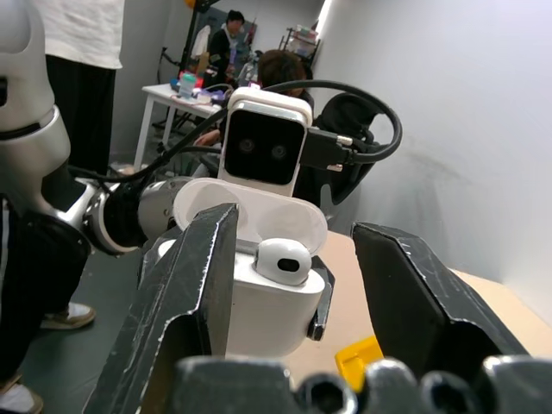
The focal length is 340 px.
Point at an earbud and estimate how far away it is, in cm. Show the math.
Location: (282, 259)
Edges: (256, 251), (309, 269)
Size in the image = √((309 − 256)² + (269 − 251)²) = 56 px
Real size ≈ 1.8 cm
Distance = focal length × real size / size in the image = 340 × 1.8 / 56 = 10.9 cm
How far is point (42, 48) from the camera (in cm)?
23.0
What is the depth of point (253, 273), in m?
0.110
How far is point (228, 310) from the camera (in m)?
0.079
